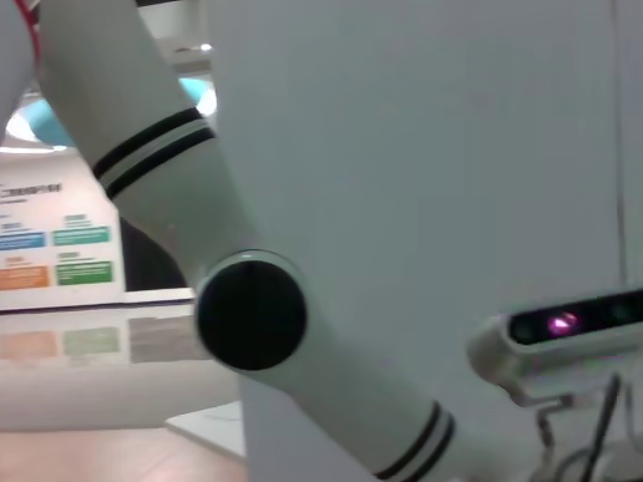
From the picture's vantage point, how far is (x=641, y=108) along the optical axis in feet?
2.048

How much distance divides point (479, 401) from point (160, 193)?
1.380 feet

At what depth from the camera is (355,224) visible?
0.699 meters

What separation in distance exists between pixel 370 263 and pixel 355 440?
28.2 centimetres

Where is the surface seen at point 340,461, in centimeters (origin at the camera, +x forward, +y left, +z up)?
(72.2, -1.9, -21.2)

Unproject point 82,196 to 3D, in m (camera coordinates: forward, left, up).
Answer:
(5.685, 1.762, 0.330)

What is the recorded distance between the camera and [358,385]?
0.426 m

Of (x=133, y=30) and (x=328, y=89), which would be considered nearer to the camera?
(x=133, y=30)

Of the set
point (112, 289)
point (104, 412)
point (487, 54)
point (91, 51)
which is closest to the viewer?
point (91, 51)

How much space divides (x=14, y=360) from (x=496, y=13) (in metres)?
4.875

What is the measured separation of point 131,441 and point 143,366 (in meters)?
1.365

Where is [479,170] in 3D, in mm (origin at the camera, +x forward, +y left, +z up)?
(664, -139, 63)

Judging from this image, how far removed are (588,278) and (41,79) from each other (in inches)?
18.64

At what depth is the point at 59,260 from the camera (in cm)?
578.8

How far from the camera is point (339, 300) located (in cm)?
71.4

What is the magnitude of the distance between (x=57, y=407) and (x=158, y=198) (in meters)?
3.750

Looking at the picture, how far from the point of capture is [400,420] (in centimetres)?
43.8

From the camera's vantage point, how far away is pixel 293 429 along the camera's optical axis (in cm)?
73.5

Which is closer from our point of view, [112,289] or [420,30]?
[420,30]

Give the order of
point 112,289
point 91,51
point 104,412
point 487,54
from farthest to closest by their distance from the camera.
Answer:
point 112,289
point 104,412
point 487,54
point 91,51

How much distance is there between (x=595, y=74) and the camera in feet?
2.065

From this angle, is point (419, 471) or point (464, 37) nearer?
point (419, 471)

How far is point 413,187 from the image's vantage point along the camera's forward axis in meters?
0.681
